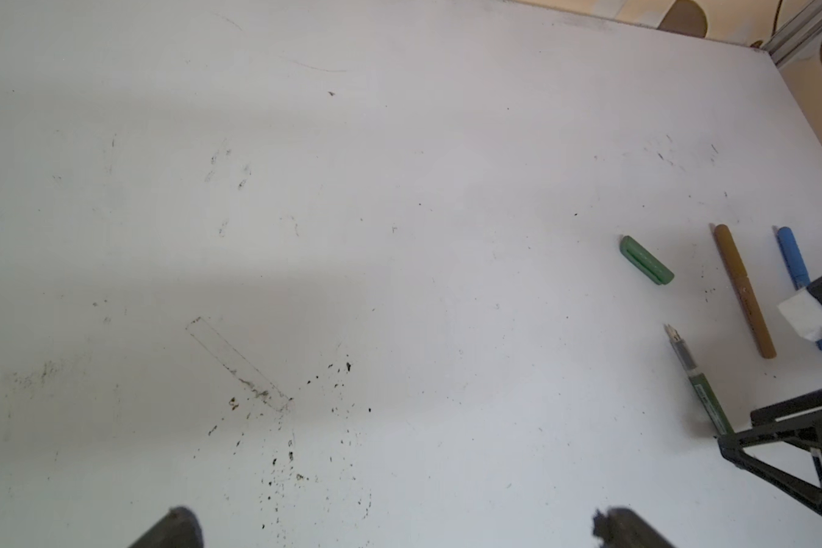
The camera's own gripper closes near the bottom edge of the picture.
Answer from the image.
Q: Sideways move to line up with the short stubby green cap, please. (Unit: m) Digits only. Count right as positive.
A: +0.243
